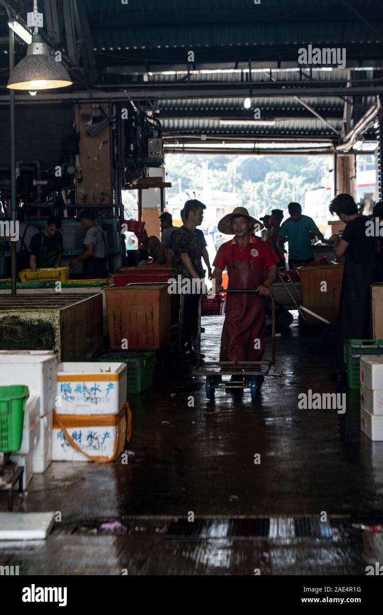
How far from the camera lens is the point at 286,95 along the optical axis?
13398 millimetres

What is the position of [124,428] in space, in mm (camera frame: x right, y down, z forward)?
(-518, 925, 5598)

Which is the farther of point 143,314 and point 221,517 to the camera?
point 143,314

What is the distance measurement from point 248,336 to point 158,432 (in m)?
1.97

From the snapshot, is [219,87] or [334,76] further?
[334,76]

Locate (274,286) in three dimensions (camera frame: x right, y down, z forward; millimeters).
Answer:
(1408, -349, 12383)

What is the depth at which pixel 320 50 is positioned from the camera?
14031 mm

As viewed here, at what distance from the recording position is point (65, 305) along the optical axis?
22.7ft

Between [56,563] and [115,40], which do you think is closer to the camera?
[56,563]

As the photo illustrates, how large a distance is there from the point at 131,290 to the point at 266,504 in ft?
14.5

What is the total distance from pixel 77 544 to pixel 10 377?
1.46m

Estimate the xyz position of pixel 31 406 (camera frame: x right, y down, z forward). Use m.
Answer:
(-1.03, 0.64, 4.71)

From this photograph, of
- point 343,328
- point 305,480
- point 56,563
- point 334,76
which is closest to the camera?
point 56,563

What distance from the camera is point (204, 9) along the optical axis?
519 inches

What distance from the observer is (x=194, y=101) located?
2170 cm

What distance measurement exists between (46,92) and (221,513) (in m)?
11.9

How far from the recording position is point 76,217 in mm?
13875

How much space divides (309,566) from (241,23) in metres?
11.9

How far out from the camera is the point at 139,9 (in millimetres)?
13227

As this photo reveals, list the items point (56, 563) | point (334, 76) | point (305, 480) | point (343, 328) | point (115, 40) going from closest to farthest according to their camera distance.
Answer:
point (56, 563) → point (305, 480) → point (343, 328) → point (115, 40) → point (334, 76)

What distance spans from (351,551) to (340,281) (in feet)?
27.0

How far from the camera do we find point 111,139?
47.8ft

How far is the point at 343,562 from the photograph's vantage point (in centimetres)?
364
